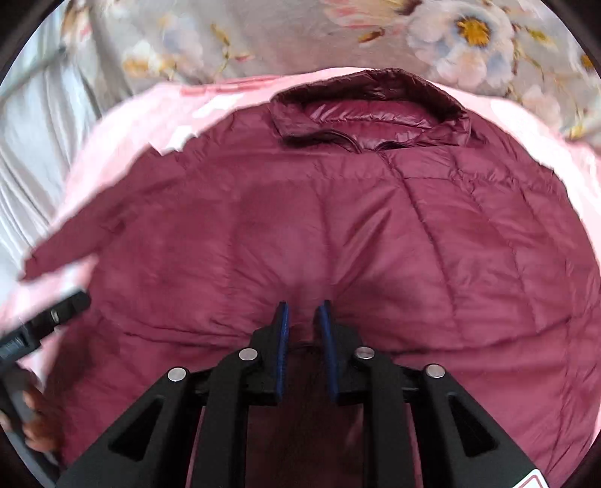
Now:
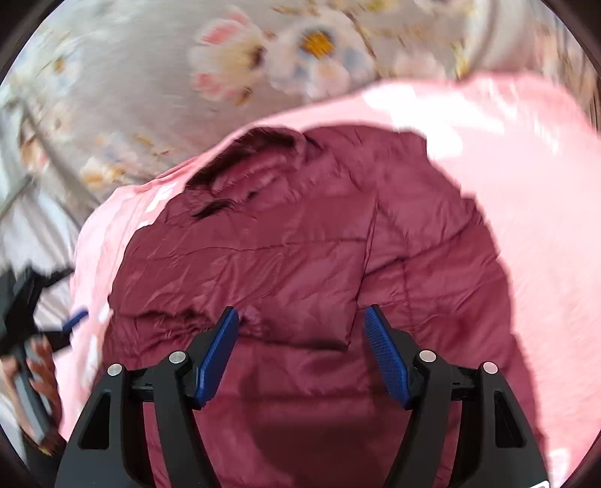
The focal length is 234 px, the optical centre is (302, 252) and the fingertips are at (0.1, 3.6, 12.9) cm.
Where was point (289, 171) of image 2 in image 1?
[444, 143]
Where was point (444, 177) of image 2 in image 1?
[591, 245]
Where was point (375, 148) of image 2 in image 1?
[532, 172]
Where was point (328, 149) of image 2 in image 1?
[487, 143]
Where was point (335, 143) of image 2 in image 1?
[493, 141]
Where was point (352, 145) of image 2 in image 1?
[508, 153]
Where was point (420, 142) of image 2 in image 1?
[564, 189]
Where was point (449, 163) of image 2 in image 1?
[589, 229]
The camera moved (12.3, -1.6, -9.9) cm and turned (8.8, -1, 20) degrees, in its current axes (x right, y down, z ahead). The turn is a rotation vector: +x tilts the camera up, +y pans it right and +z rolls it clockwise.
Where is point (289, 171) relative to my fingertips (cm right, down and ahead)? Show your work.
In image 1: (444, 143)
Lens distortion: too large to triangulate
Estimated depth ≈ 28.8 cm
Right of the camera ≈ -1.6 cm
Down from the camera ≈ -10.4 cm
Offset = (right, down, depth) - fingertips = (-1.6, -10.4, 28.8) - (0.1, 3.6, 12.9) = (-1.7, -14.0, 15.9) cm
Between the fingers? no
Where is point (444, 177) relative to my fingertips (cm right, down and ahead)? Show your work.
In image 1: (591, 245)
Lens distortion: too large to triangulate
Estimated depth ≈ 18.0 cm
Right of the camera ≈ 13.2 cm
Down from the camera ≈ -7.0 cm
Offset = (right, down, depth) - fingertips = (13.2, -7.0, 18.0) - (0.1, 3.6, 12.9) = (13.1, -10.6, 5.1) cm
Between the fingers? no
